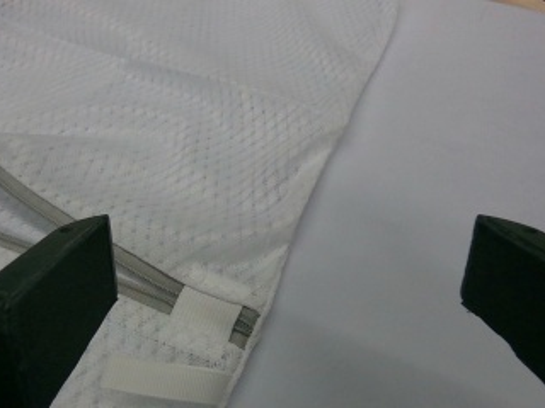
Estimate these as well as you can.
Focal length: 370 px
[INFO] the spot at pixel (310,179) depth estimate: 7.2 in
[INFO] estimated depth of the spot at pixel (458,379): 5.1 in
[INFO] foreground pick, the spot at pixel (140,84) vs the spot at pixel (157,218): The spot at pixel (157,218)
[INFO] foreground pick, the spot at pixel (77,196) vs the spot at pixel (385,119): The spot at pixel (77,196)
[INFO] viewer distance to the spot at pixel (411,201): 7.0 in
